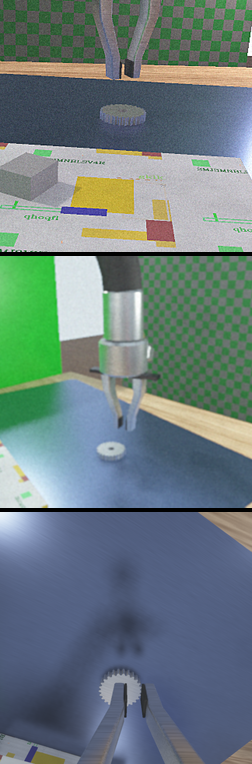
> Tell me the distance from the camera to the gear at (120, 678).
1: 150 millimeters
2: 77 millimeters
1
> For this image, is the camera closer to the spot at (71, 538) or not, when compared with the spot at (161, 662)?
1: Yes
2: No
1
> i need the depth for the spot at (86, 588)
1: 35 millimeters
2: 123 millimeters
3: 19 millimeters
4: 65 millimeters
2
